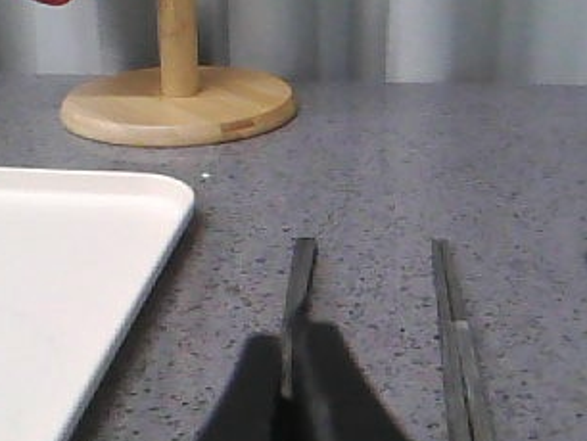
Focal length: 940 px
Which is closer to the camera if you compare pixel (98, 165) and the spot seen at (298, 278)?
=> The spot seen at (298, 278)
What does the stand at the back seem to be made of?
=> It seems to be made of light-coloured wood.
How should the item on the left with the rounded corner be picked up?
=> Grip its rim and keep level
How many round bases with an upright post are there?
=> There is one round base with a post.
